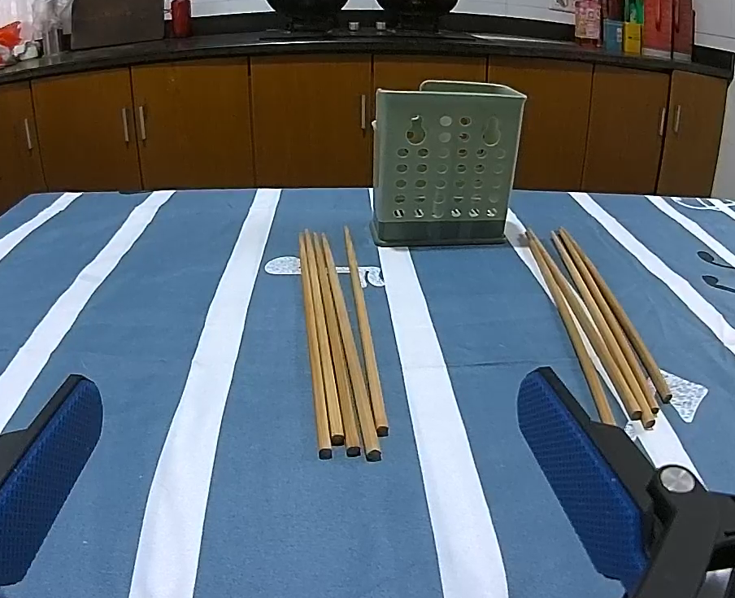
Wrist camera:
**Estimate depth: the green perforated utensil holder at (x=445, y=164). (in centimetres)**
Roughly 42.8 centimetres from the viewpoint.

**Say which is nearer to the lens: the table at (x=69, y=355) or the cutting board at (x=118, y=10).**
The table sits closer.

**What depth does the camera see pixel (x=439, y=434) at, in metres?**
Somewhere near 0.266 metres.

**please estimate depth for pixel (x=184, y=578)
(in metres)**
Depth: 0.180 metres.

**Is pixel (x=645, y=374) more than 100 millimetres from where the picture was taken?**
yep

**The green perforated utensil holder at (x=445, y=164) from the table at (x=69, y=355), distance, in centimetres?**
About 33.9 centimetres, straight-line.

